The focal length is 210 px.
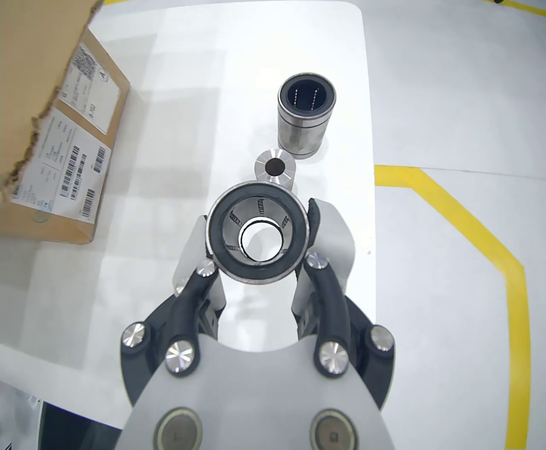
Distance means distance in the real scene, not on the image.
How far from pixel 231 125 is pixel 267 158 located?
0.103 metres

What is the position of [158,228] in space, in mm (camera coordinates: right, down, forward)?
(-124, 13, 235)

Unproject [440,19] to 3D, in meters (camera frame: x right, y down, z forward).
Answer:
(1.074, -1.205, 1.051)

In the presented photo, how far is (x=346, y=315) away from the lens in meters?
0.068

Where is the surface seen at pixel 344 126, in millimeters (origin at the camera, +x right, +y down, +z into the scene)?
(97, -110, 240)

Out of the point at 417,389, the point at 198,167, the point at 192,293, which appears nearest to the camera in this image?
the point at 192,293

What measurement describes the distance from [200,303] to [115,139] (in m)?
0.291

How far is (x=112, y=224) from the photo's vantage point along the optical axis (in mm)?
241

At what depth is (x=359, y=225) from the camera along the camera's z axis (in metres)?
0.214

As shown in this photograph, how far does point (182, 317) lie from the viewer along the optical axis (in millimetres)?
69

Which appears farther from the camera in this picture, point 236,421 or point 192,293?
point 192,293

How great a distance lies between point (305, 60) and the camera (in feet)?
0.875

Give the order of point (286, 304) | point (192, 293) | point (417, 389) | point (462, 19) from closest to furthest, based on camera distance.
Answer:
1. point (192, 293)
2. point (286, 304)
3. point (417, 389)
4. point (462, 19)

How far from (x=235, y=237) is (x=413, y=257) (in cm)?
87.5

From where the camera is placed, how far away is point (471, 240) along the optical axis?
2.428 ft

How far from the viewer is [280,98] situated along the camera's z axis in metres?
0.178

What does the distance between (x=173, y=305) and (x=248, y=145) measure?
0.211 meters

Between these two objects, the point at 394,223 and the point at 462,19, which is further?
the point at 462,19

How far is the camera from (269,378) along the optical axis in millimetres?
54

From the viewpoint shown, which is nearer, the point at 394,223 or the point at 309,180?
the point at 309,180

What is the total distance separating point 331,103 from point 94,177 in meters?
0.274

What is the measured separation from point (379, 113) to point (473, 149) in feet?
1.489

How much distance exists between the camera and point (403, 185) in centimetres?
82.0
